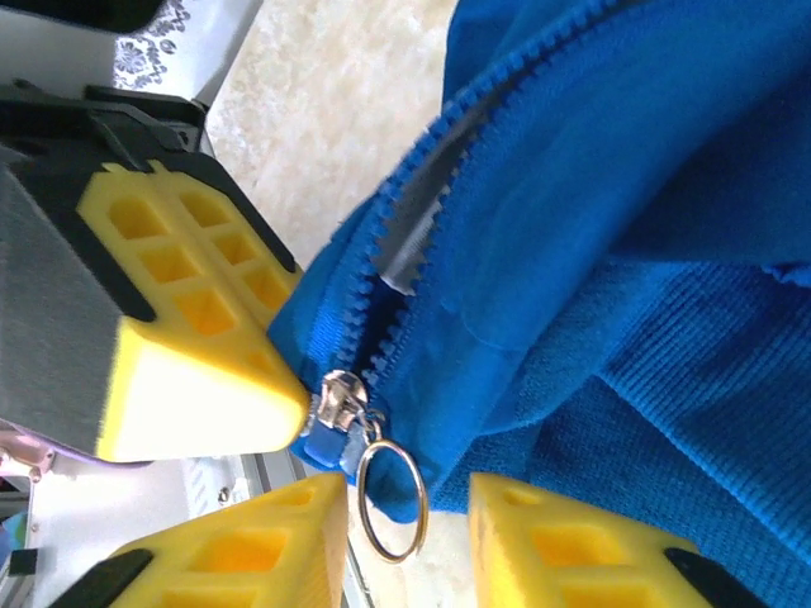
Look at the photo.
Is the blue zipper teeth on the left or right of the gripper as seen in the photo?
Hmm, right.
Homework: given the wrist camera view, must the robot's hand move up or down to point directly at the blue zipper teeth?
Up.
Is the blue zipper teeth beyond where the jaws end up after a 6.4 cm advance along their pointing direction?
no
